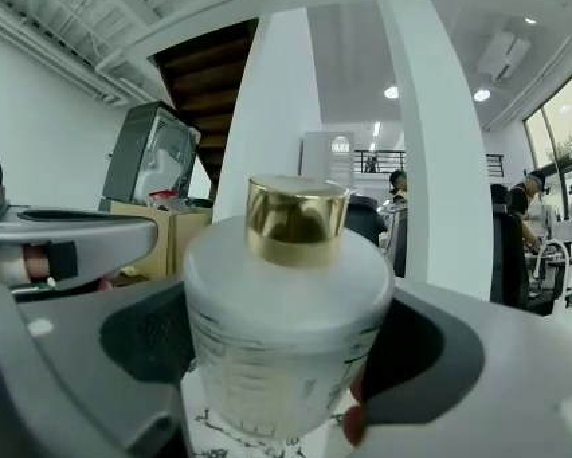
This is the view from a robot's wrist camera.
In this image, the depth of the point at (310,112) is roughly 2320 millimetres.
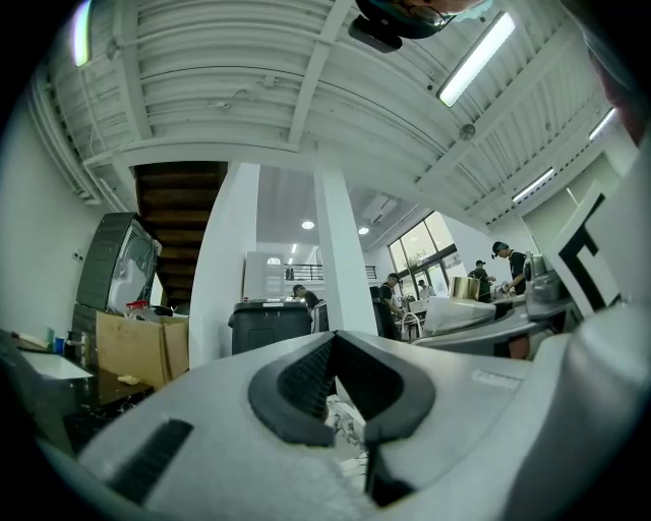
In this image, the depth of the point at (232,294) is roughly 1357 millimetres.
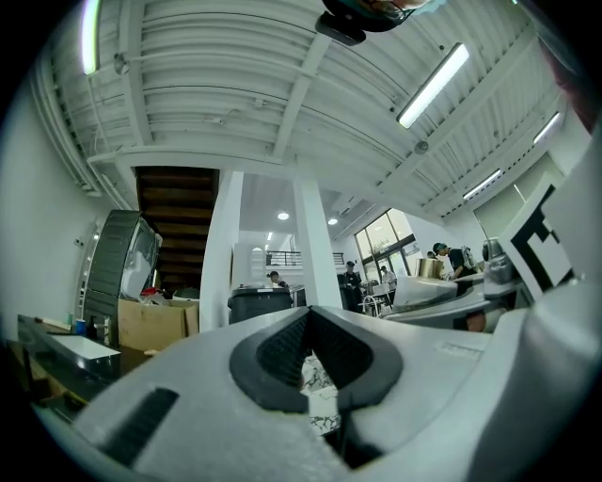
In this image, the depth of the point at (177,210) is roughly 1635 millimetres.
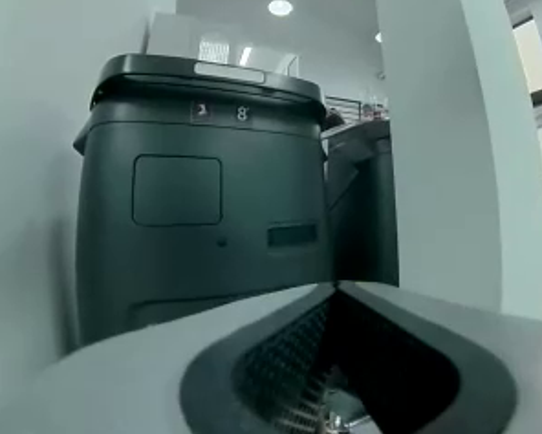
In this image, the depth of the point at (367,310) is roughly 93 millimetres.
